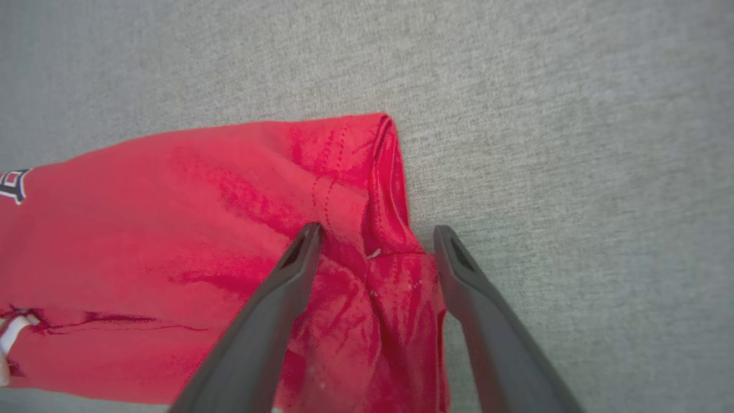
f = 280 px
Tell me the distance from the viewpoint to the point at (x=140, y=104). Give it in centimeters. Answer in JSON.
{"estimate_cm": 14.4}
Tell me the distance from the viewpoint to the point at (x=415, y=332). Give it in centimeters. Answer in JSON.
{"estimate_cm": 9.8}
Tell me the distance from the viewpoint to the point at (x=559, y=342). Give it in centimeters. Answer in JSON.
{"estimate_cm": 9.8}
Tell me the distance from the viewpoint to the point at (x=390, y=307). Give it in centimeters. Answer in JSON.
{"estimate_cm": 10.2}
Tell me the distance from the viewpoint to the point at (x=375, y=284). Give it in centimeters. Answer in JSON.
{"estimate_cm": 10.4}
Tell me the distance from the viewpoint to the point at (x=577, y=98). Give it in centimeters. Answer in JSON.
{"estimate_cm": 9.1}
